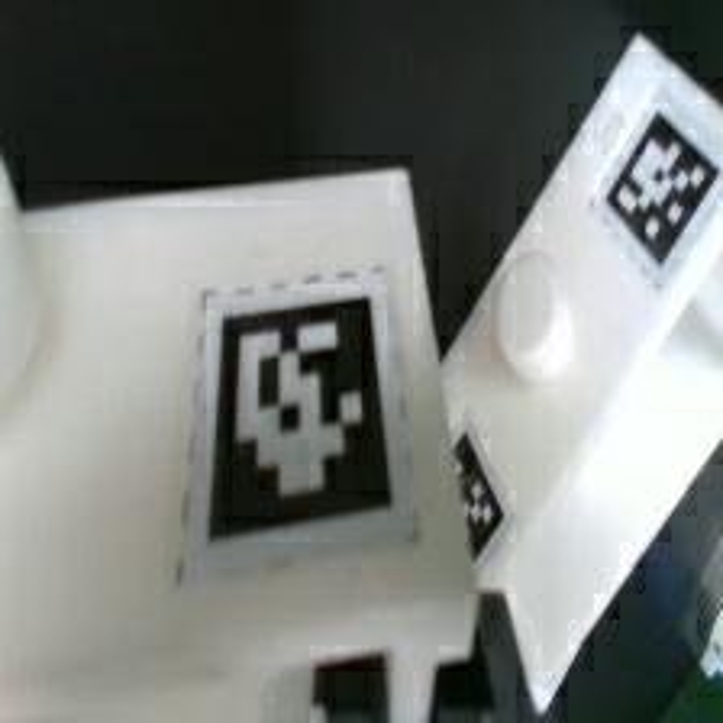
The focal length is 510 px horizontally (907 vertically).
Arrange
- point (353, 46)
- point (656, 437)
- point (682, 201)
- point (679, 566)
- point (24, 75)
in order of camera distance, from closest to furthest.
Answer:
point (24, 75), point (353, 46), point (682, 201), point (656, 437), point (679, 566)

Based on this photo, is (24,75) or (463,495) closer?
(24,75)

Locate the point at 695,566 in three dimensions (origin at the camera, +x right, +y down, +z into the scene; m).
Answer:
(0.285, 0.103, 0.443)

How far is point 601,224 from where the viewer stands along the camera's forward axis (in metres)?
0.147

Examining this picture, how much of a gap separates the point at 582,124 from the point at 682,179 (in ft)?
0.100

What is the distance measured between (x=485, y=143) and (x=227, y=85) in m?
0.072

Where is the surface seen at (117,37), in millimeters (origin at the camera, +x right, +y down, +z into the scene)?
(-44, -31, 90)

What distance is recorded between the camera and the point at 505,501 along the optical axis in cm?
14.7

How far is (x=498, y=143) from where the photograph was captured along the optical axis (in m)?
0.143

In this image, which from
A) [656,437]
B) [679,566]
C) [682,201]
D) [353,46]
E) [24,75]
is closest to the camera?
[24,75]

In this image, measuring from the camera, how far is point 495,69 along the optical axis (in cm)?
13.3

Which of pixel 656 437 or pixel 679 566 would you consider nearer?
pixel 656 437

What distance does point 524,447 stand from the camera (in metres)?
0.147

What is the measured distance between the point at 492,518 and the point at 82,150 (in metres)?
0.114

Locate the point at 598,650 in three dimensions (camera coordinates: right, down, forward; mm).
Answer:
(176, 126, 389)

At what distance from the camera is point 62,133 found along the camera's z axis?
9.1cm

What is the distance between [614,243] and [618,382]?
0.023 meters

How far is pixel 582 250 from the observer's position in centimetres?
14.9

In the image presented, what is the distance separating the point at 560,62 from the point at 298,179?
0.078 meters

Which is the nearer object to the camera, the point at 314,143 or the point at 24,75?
the point at 24,75

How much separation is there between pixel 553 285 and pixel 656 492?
95 mm

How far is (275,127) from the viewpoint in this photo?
0.360 feet

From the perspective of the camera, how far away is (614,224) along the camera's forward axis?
0.476 ft
